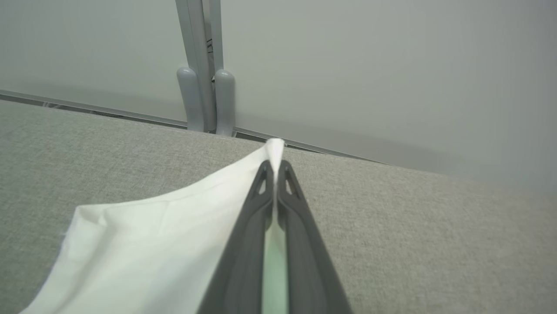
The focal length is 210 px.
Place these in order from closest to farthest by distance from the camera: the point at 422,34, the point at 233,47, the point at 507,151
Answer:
the point at 422,34 → the point at 233,47 → the point at 507,151

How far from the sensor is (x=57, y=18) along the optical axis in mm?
343

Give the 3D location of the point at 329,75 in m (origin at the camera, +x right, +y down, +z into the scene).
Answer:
(0.096, -0.143, 0.386)

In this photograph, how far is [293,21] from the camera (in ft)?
1.067

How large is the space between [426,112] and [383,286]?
401mm

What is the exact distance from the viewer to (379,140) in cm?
48.5

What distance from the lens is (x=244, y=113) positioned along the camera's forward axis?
491mm

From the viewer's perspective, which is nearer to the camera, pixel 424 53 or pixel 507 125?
pixel 424 53

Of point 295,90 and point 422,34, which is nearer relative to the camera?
point 422,34

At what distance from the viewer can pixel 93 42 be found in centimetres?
37.4

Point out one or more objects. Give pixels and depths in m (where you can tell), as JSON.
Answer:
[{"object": "grey post", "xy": [205, 65], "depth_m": 0.402}, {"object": "white sleeve", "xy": [152, 244]}]

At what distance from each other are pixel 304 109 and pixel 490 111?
1.157 ft

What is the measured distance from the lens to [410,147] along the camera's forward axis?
48.8 cm

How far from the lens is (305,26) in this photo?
329mm

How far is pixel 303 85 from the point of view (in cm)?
41.0

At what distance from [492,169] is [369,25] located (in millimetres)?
465

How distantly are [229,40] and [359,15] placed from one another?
21.0 centimetres

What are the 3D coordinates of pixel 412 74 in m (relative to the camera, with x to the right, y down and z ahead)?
(0.233, -0.138, 0.360)
